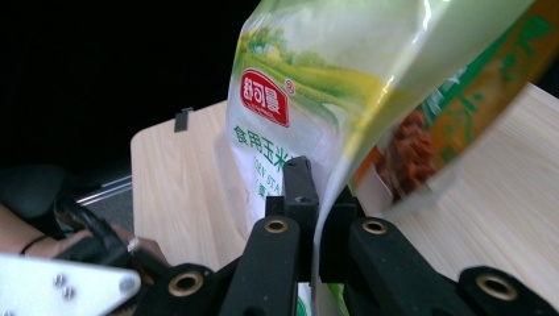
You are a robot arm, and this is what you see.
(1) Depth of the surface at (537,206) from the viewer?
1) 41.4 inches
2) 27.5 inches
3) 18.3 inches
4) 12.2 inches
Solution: 4)
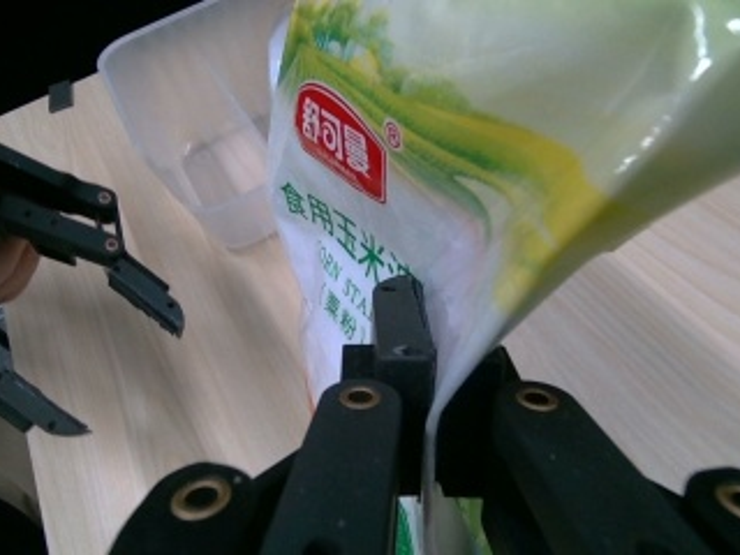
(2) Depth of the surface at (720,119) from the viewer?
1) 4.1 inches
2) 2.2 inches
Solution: 2)
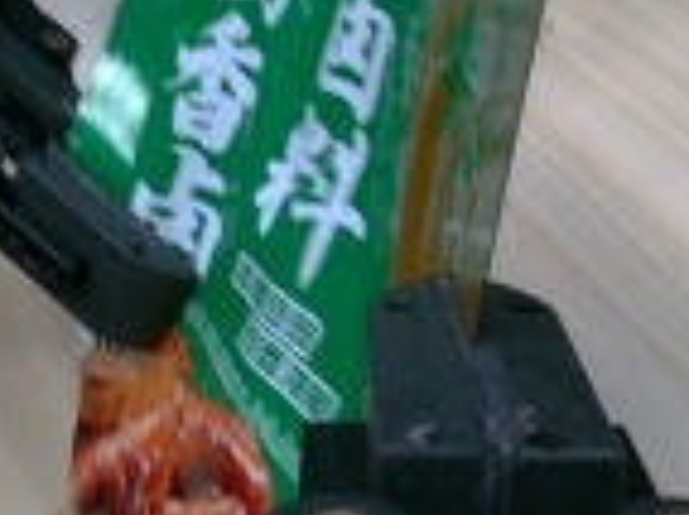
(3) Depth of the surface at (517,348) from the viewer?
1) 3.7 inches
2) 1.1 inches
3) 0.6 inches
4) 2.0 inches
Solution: 1)
